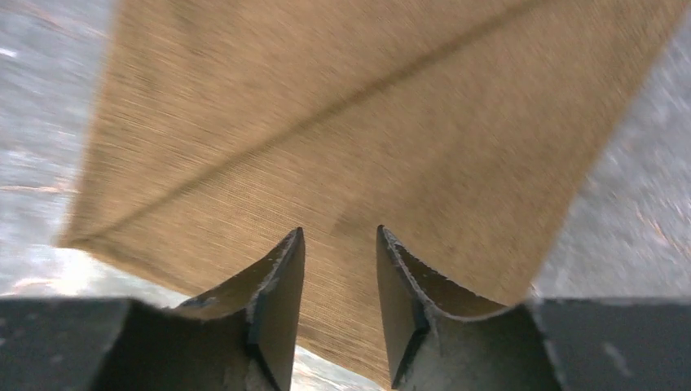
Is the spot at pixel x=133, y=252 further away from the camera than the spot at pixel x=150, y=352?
Yes
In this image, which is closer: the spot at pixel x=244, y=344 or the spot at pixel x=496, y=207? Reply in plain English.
Between the spot at pixel x=244, y=344 and the spot at pixel x=496, y=207, the lens is nearest to the spot at pixel x=244, y=344.
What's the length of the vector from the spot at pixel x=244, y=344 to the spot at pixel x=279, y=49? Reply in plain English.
The direct distance between the spot at pixel x=244, y=344 and the spot at pixel x=279, y=49 works out to 153 mm.
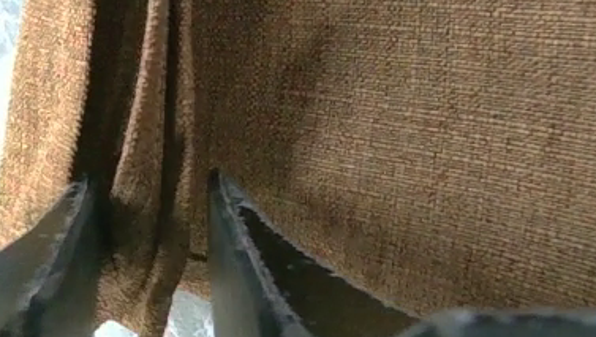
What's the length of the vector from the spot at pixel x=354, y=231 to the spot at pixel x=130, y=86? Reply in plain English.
The direct distance between the spot at pixel x=354, y=231 and the spot at pixel x=130, y=86 works out to 57 mm.
